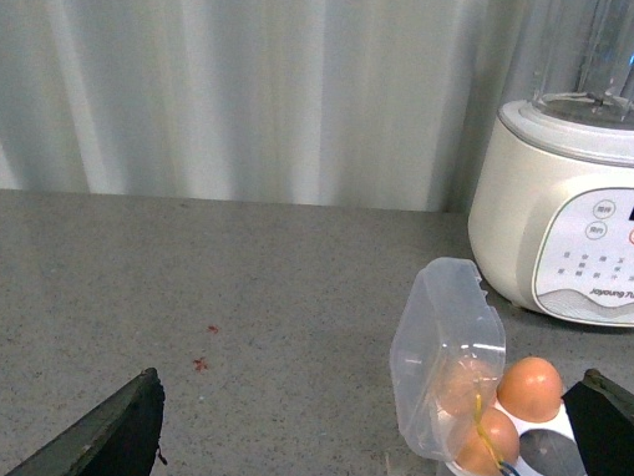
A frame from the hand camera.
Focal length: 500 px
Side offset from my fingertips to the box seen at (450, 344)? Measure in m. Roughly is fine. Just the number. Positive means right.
0.06
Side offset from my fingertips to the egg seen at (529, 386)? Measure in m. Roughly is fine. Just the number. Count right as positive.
0.13
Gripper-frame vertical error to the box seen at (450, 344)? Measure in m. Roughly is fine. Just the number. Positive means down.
0.09
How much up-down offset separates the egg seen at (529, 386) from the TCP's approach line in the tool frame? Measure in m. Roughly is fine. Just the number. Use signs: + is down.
0.16
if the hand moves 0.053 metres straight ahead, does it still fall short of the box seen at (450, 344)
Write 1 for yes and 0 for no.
1
